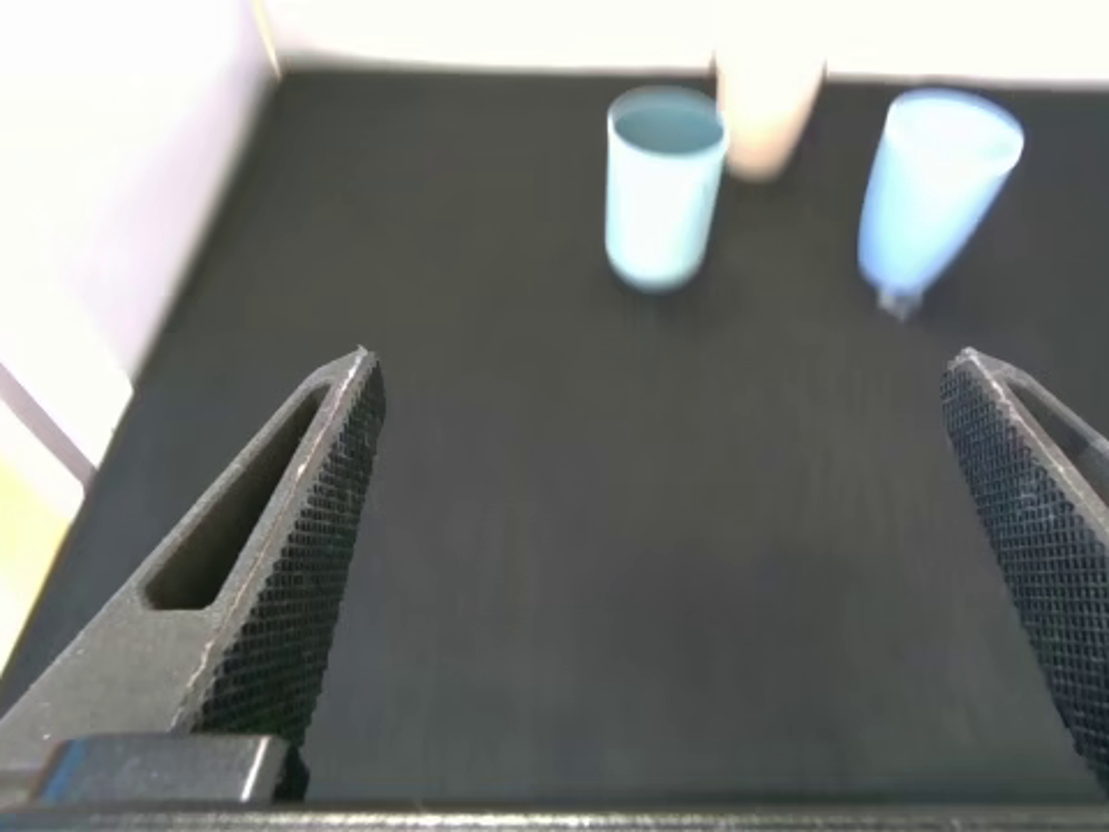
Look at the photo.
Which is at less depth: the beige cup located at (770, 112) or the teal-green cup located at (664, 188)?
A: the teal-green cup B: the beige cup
A: the teal-green cup
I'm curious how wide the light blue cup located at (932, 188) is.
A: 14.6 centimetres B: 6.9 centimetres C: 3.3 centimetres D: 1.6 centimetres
B: 6.9 centimetres
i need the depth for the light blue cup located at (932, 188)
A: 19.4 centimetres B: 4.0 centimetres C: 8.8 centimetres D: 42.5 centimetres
D: 42.5 centimetres
